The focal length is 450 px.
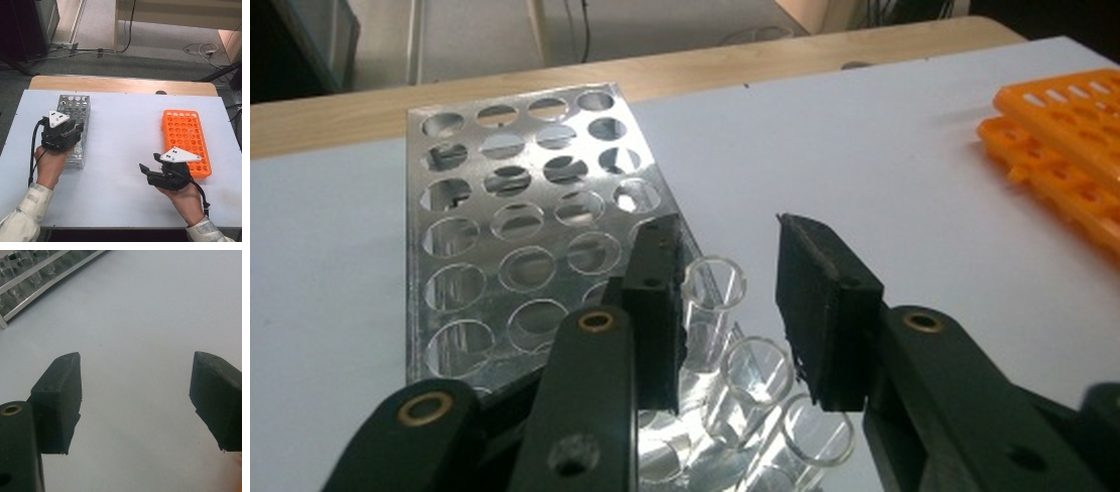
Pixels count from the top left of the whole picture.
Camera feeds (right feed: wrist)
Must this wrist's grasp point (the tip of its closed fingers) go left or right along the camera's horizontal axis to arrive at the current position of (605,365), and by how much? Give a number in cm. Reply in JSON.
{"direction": "left", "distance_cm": 2.1}

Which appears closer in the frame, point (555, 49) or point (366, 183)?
point (366, 183)

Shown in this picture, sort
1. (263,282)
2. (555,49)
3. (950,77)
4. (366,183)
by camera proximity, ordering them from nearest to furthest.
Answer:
(263,282)
(366,183)
(950,77)
(555,49)

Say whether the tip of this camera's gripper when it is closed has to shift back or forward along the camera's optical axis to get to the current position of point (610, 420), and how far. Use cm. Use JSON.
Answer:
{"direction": "back", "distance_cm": 5.8}

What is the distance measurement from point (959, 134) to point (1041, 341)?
0.18 m

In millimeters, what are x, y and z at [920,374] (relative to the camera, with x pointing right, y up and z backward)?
(33, -18, -62)

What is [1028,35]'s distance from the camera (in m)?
1.07

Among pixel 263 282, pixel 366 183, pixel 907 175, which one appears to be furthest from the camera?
pixel 907 175

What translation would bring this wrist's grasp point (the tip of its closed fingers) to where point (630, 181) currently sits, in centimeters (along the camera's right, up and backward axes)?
(-3.3, 2.9, -7.7)

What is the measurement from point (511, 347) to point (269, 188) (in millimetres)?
248

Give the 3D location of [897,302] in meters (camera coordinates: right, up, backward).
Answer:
(0.118, -0.031, -0.248)

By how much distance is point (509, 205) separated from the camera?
17.4cm

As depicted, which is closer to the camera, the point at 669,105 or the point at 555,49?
the point at 669,105

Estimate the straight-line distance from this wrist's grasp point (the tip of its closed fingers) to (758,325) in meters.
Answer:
0.13

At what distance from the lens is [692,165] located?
0.31m

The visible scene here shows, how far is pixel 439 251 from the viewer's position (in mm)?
159

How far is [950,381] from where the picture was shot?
0.06m

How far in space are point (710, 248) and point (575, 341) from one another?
0.644ft

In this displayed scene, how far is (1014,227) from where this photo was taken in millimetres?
293

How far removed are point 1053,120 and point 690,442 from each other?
33.0cm

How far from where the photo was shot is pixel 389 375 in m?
0.20

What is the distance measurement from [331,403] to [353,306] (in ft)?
0.17

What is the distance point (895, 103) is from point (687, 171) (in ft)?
0.67

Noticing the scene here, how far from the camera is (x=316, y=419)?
18.9 cm

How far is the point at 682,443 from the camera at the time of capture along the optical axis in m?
0.10

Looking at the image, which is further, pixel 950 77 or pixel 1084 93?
pixel 950 77

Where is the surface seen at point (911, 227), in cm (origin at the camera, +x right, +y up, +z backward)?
(14.6, 1.3, -28.6)
